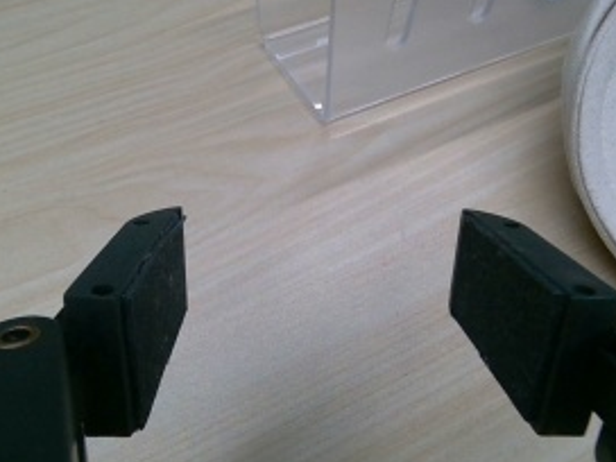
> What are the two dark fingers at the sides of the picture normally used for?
They are used to grip and hold objects.
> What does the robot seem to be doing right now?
Hovering with an open, empty gripper
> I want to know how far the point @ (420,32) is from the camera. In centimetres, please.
18.9 centimeters.
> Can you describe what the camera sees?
A light wood-grain surface fills most of the view, with two dark gripper fingers reaching in from the left and right. A clear plastic object with slots stands at the top, and part of a round, whitish object shows at the right edge. Nothing is held between the fingers.
